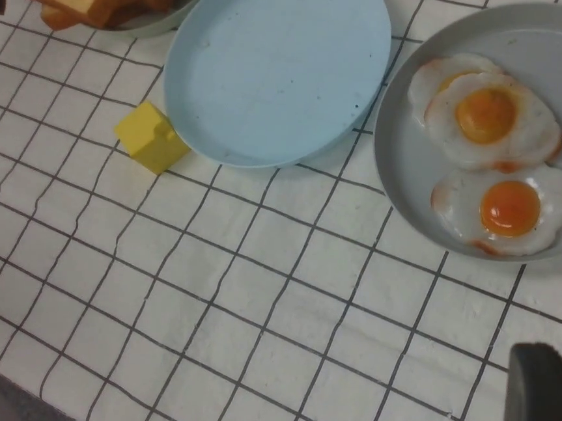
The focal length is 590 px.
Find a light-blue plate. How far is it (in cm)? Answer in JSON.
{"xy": [277, 62], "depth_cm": 47.1}
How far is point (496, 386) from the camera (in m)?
0.352
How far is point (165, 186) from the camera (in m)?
0.466
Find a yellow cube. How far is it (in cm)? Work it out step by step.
Pixel: (155, 147)
Edges: (129, 155), (169, 123)
Size in pixels = sqrt((169 - 129)^2 + (155 - 123)^2) = 51 px
Physical size ≈ 3.8 cm
Distance = focal length * physical size / size in pixels = 590 * 3.8 / 51 = 44.0 cm
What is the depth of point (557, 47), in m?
0.407
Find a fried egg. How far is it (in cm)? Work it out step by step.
Pixel: (503, 212)
Edges: (502, 173), (507, 255)
Size in pixels = sqrt((507 - 502)^2 + (255 - 173)^2) = 82 px
Physical size ≈ 5.5 cm
Distance = focal length * physical size / size in pixels = 590 * 5.5 / 82 = 39.6 cm
